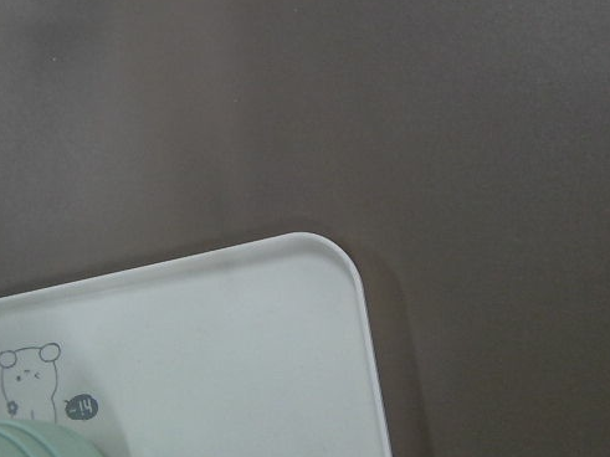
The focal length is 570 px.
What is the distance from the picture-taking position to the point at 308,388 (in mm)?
305

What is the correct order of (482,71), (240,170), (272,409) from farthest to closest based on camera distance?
(240,170) > (272,409) > (482,71)

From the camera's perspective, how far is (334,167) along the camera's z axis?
310 mm

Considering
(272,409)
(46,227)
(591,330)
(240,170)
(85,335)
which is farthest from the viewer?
(46,227)

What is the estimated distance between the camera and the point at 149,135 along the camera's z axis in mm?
363

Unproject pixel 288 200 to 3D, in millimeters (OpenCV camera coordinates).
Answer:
(-9, -16, 320)

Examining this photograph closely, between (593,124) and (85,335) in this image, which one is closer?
(593,124)

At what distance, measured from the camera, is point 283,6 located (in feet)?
1.084

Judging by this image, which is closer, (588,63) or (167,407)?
(588,63)

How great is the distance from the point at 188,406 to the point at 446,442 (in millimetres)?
147

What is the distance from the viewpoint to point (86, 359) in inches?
14.45

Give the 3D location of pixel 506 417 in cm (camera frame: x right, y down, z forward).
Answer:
(9.2, 8.7, 26.7)

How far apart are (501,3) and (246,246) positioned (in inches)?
7.07

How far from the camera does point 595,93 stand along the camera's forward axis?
0.861ft

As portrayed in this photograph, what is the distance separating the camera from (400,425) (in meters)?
0.286

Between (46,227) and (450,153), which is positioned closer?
(450,153)

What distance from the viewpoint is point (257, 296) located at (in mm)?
321

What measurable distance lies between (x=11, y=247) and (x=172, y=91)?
169 millimetres

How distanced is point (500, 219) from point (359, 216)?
69 millimetres

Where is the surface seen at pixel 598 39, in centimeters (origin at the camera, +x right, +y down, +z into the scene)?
(13.3, -8.6, 26.4)

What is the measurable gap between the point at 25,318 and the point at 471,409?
0.297 m

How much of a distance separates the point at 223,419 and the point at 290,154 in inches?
6.06

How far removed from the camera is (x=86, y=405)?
0.364 m
